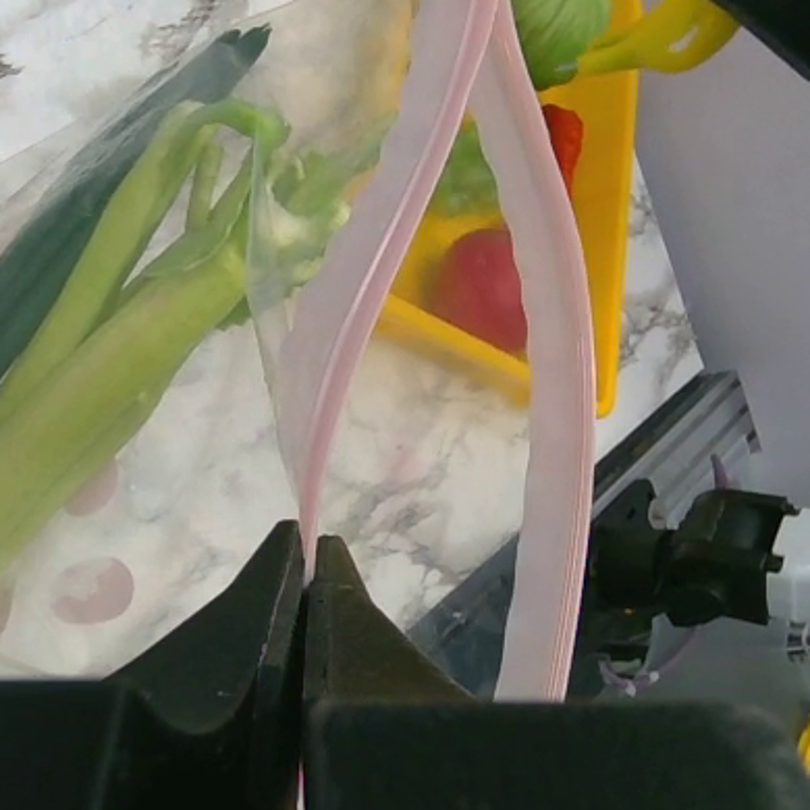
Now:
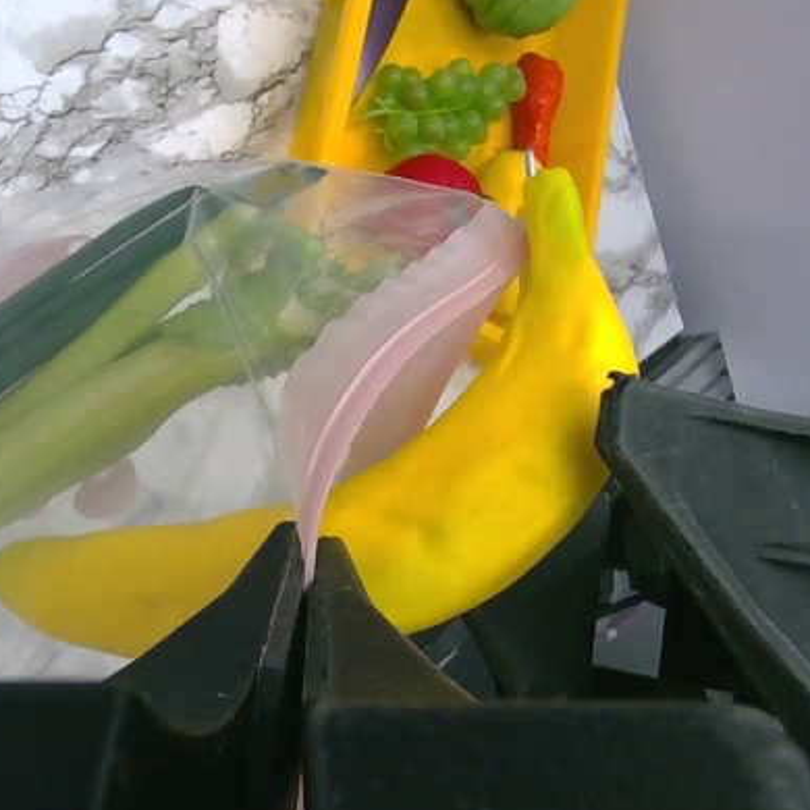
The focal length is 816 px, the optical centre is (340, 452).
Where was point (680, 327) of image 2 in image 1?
[700, 366]
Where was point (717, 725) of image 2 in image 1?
on the gripper
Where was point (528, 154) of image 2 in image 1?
hidden
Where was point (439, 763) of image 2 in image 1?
on the gripper
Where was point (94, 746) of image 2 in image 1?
on the gripper
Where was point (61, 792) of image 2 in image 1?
on the gripper
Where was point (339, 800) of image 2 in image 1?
on the gripper
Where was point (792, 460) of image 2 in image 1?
moved
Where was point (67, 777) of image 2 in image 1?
on the gripper
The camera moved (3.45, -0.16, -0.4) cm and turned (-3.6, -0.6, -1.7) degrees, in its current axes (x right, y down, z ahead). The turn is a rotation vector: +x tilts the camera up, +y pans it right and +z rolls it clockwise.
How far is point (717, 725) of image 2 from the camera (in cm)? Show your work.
Match in image 1: it moves with the camera, so can't triangulate
Depth by eye ≈ 3.2 cm
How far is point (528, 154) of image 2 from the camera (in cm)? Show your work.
Match in image 1: hidden, so can't triangulate
Depth by eye ≈ 59.9 cm
